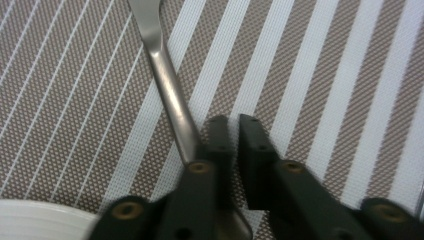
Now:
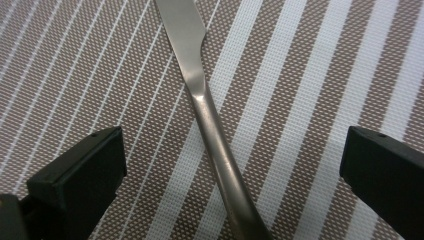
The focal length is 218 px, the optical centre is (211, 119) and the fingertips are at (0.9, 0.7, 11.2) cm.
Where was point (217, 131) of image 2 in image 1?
[173, 87]
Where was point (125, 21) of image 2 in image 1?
out of view
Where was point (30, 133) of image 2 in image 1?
out of view
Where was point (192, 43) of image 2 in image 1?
[150, 3]
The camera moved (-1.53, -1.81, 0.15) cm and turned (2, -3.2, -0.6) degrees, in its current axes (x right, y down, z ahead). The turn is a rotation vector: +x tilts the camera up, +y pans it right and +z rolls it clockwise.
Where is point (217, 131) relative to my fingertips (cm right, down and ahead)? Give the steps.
In image 1: (173, 87)
Lens distortion: small
Without the rotation = (173, 87) rotated by (-2, 3.2, 0.6) degrees = (186, 95)
Shift in y = 95 − 131 = -36 px
Pixels from centre = 95 − 119 = -24 px
Depth = (focal length × move down − pixels from centre × move ahead) / shift = (218 × (-1.81) − (-24) × 0.15) / (-36) = (-394.58 − (-3.6)) / (-36) = -390.98 / (-36) = 10.9 cm
Right of the camera = (x − centre x) × depth / focal length = (217 − 211) × 10.9 / 218 = 0.3 cm
Down from the camera = (y − centre y) × depth / focal length = (131 − 119) × 10.9 / 218 = 0.6 cm
Offset = (right, down, depth) − fingertips = (0.3, 0.6, 10.9) − (0.9, 0.7, 11.2) = (-0.6, -0.1, -0.3) cm
Between the fingers? yes
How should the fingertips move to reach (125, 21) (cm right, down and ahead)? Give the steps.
In image 1: out of view, so can't triangulate
Depth by eye ≈ 12.3 cm
Right of the camera = (x − centre x) × depth / focal length = (125 − 211) × 12.3 / 218 = -4.9 cm
Down from the camera = (y − centre y) × depth / focal length = (21 − 119) × 12.3 / 218 = -5.5 cm
Offset = (right, down, depth) − fingertips = (-4.9, -5.5, 12.3) − (0.9, 0.7, 11.2) = (-5.8, -6.2, 1.1) cm
Between the fingers? no
